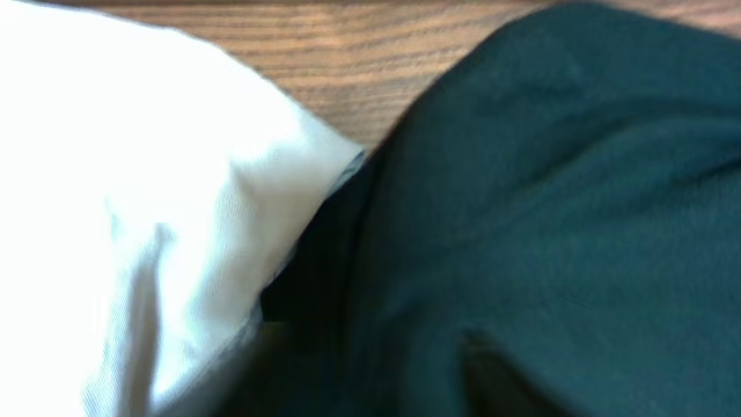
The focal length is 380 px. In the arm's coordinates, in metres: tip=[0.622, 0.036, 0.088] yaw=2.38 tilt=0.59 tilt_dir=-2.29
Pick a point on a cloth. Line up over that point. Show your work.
Cloth: at (206, 204)
Where the gripper would land: (373, 308)
Error right in the image ≈ -0.052 m
Error up in the image ≈ 0.037 m
Image right, in the arm's axes = (cos(yaw), sin(yaw)) = (cos(2.38), sin(2.38)) = (-0.724, 0.690)
Image up, in the arm's axes = (-sin(yaw), cos(yaw)) = (-0.690, -0.724)
Move = error right · image right + error up · image up = -0.052 · (-0.724, 0.690) + 0.037 · (-0.690, -0.724) = (0.012, -0.063) m
Goal = tip + move = (0.622, 0.036) + (0.012, -0.063) = (0.634, -0.027) m
Length of the move = √(0.012² + (-0.063)²) = 0.064 m
Lined up already (within 0.02 m)? 0.064 ≥ 0.02, so no
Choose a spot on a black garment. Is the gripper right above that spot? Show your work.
Black garment: at (526, 236)
Where the gripper would land: (373, 308)
Error right in the image ≈ 0.068 m
Error up in the image ≈ 0.030 m
Image right, in the arm's axes = (cos(yaw), sin(yaw)) = (cos(2.38), sin(2.38)) = (-0.724, 0.690)
Image up, in the arm's axes = (-sin(yaw), cos(yaw)) = (-0.690, -0.724)
Move = error right · image right + error up · image up = 0.068 · (-0.724, 0.690) + 0.030 · (-0.690, -0.724) = (-0.070, 0.025) m
Goal = tip + move = (0.622, 0.036) + (-0.070, 0.025) = (0.552, 0.061) m
Length of the move = √((-0.070)² + 0.025²) = 0.074 m
Lined up (within 0.02 m)? 0.074 ≥ 0.02, so no
